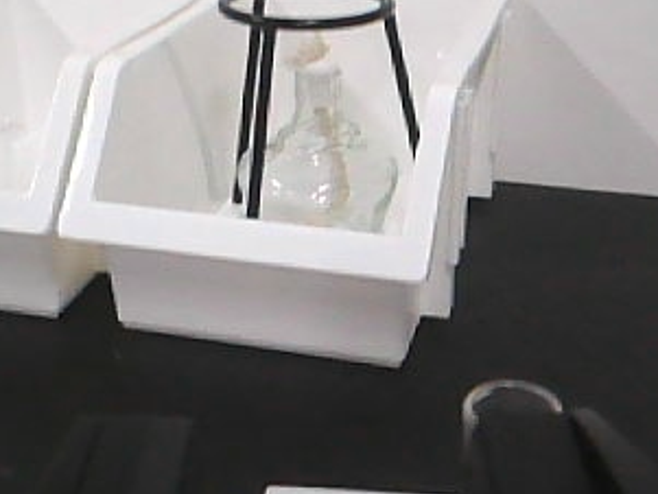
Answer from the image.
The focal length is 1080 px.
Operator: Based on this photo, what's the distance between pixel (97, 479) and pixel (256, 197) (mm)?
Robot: They're about 383 millimetres apart.
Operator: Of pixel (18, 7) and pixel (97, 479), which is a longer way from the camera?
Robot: The farther one is pixel (18, 7).
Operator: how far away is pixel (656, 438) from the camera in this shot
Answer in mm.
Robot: Around 413 millimetres.
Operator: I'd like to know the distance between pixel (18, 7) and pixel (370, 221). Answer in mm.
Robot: About 276 millimetres apart.
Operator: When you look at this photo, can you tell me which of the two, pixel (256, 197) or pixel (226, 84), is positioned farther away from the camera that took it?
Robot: pixel (226, 84)
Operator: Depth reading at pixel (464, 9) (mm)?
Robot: Its depth is about 582 millimetres.
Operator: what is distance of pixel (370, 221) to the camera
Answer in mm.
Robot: 523 millimetres or so.
